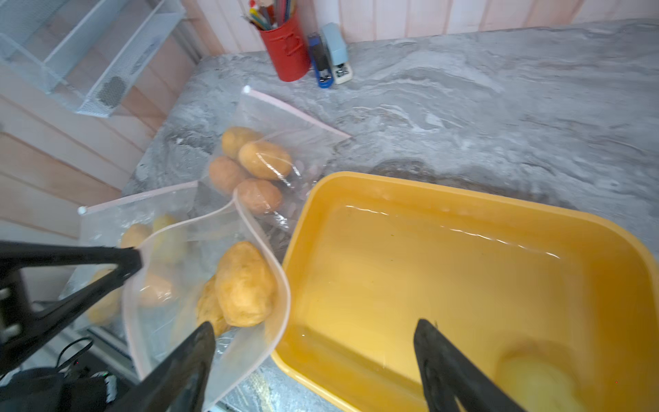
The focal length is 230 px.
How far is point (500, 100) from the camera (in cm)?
39.6
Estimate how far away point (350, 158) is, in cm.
43.2
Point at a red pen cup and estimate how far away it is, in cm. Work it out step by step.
Location: (285, 42)
Edge pixels: (270, 57), (305, 42)
Span in pixels = √((305 - 270)² + (57 - 42)²) = 38 px
Physical span ≈ 8.5 cm
Depth = focal length × physical span / span in pixels = 230 × 8.5 / 38 = 51.4 cm
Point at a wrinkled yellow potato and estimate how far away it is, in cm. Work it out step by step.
Location: (236, 136)
Edge pixels: (222, 151), (250, 128)
Span in pixels = √((250 - 222)² + (151 - 128)²) = 36 px
Physical span ≈ 6.6 cm
Depth = focal length × physical span / span in pixels = 230 × 6.6 / 36 = 42.2 cm
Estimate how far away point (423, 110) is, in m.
0.430
